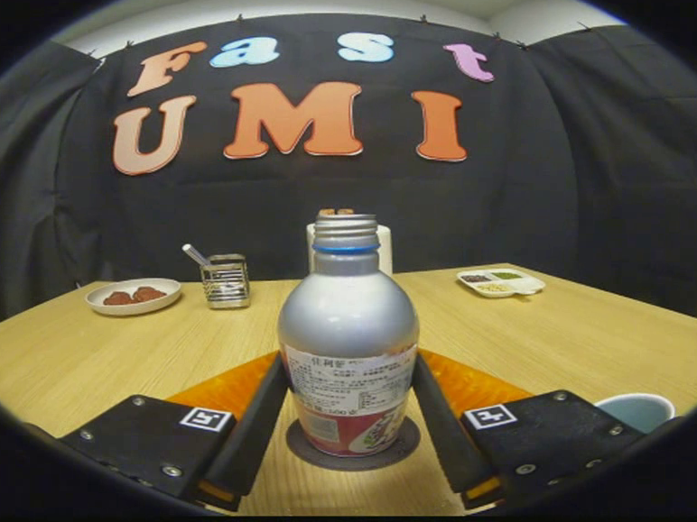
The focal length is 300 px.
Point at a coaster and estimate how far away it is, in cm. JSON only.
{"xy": [352, 455], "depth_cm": 12.5}
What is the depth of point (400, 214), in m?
0.745
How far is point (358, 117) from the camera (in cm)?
67.7
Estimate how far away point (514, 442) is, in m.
0.051
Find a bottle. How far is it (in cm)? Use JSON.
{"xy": [348, 341], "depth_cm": 10.2}
